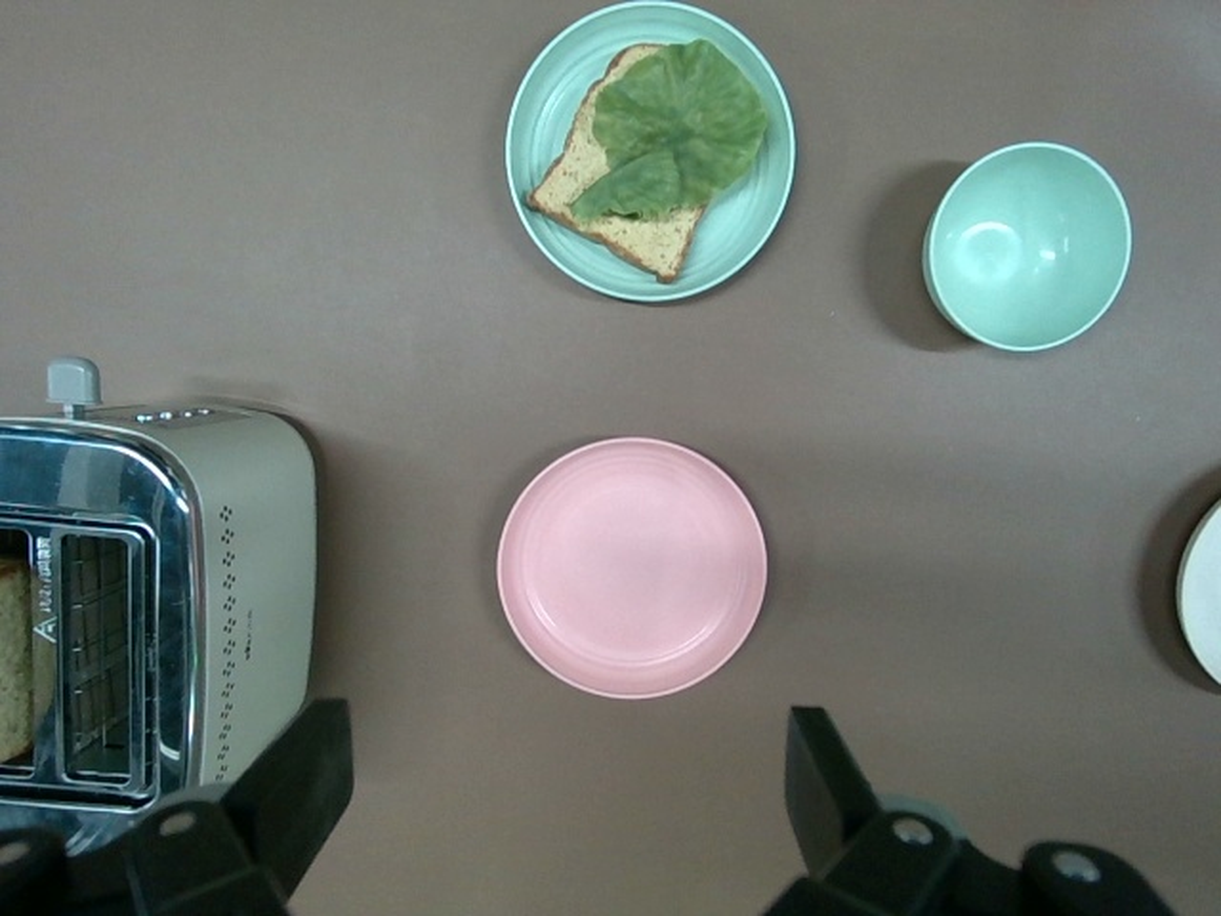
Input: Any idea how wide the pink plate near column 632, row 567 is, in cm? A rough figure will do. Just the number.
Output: 20
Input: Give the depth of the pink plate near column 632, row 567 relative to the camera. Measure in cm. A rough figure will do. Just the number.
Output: 57
